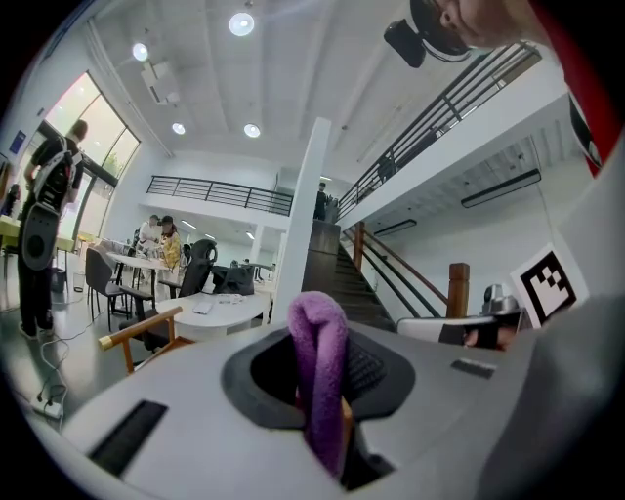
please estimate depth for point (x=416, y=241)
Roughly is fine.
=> about 96 in
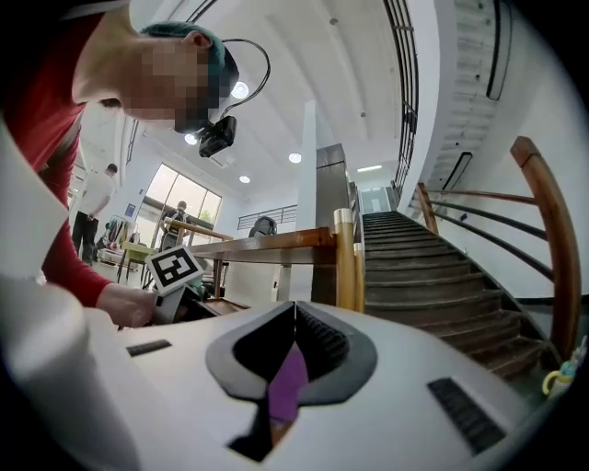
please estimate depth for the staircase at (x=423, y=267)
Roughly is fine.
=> about 34 in
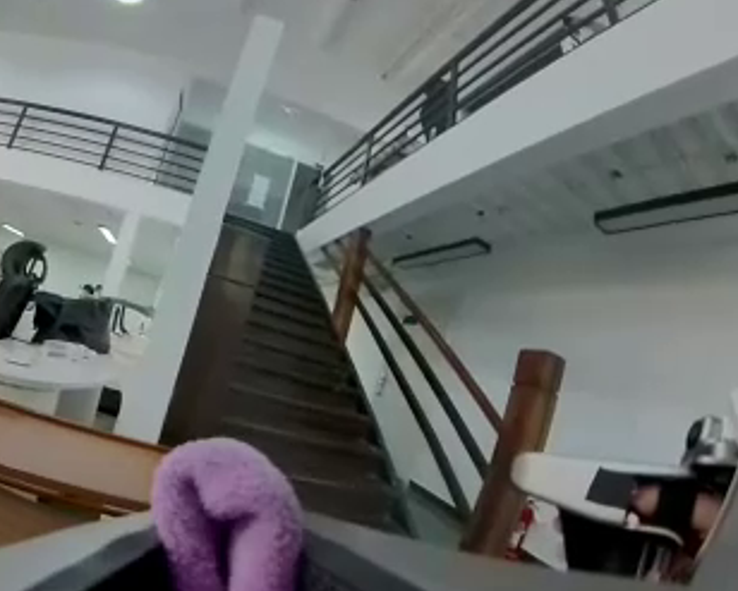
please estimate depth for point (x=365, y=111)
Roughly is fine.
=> about 202 in
